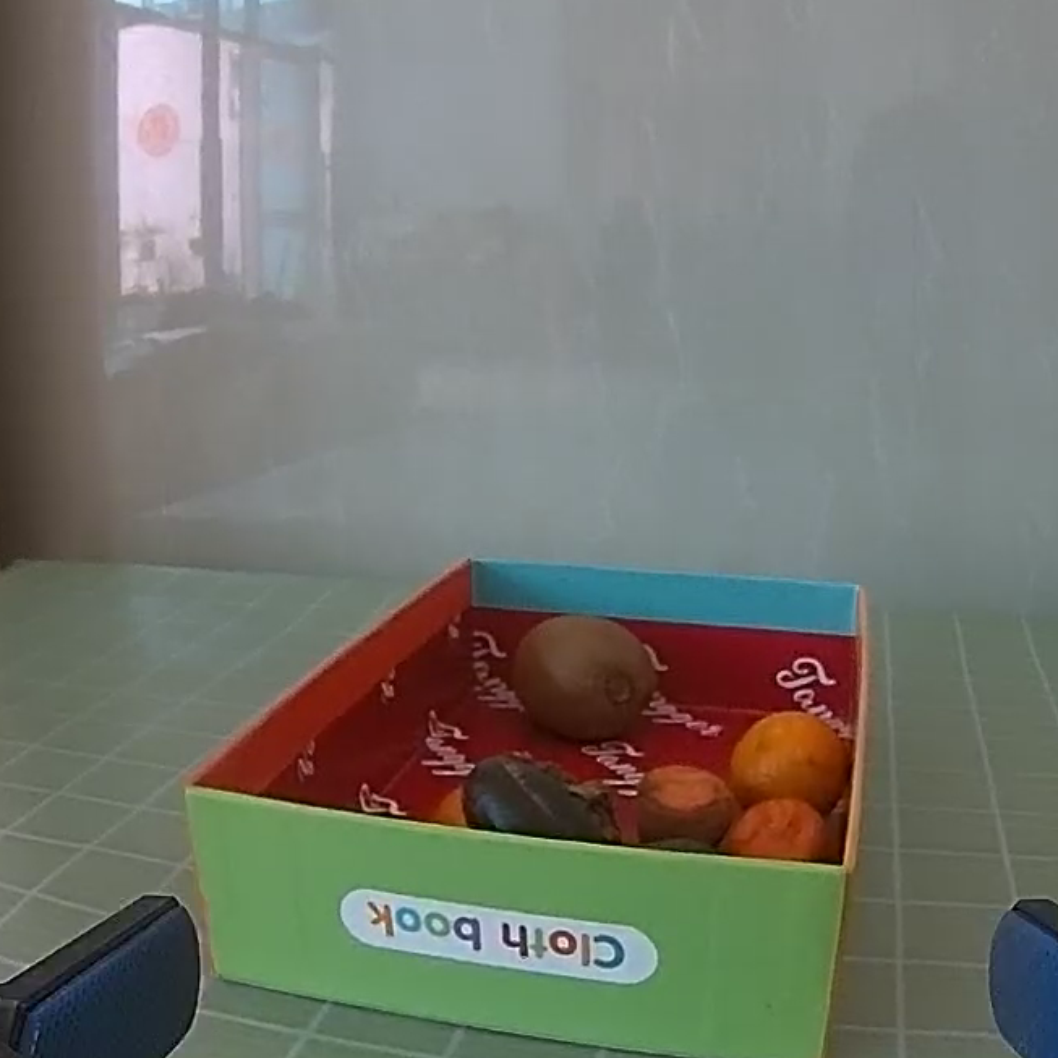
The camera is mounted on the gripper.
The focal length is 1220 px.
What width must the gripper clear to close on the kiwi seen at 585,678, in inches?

approximately 2.2 in

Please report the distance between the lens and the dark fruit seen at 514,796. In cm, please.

approximately 29.6 cm

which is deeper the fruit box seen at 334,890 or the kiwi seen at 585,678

the kiwi

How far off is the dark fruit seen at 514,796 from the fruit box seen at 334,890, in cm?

approximately 5.0 cm

